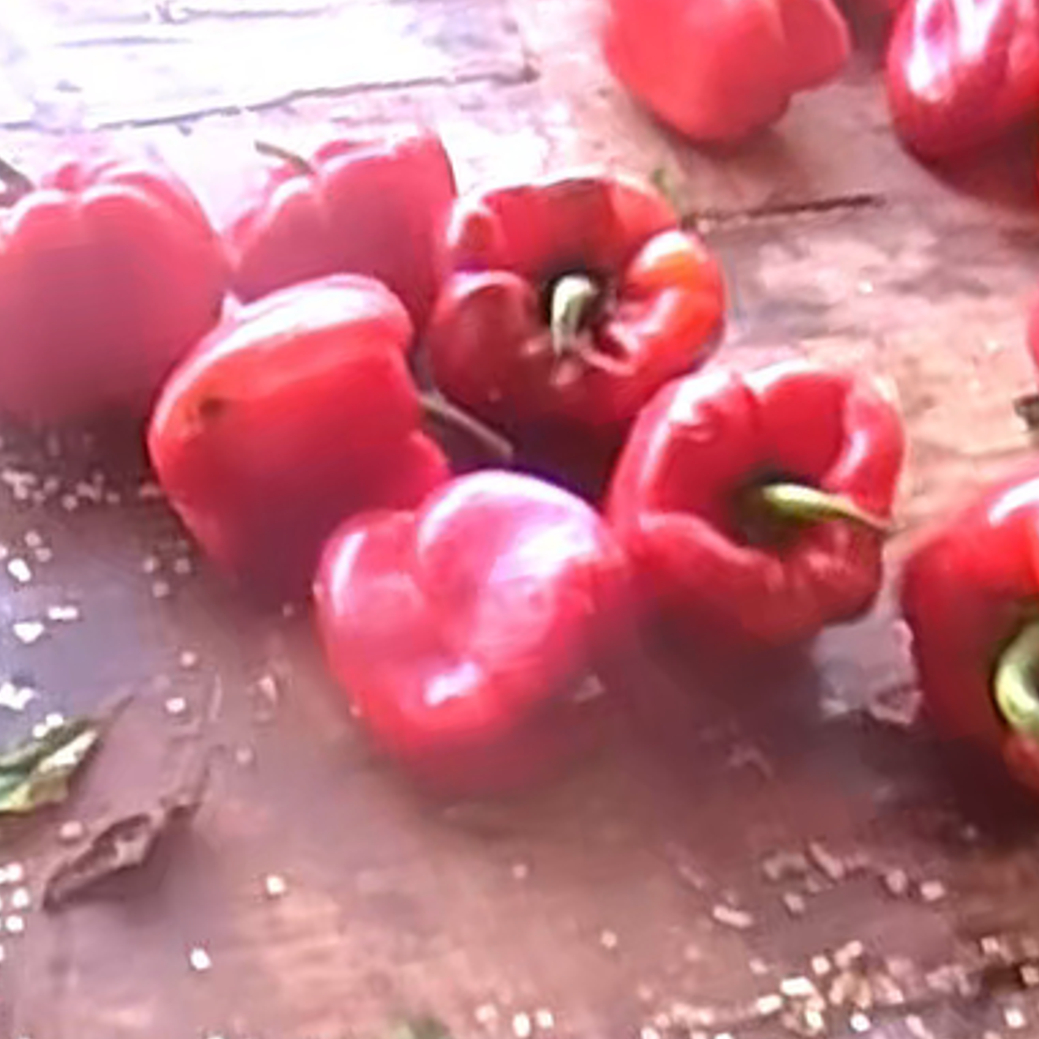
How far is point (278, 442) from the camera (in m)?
0.586
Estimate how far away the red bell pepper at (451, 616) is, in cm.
57.5
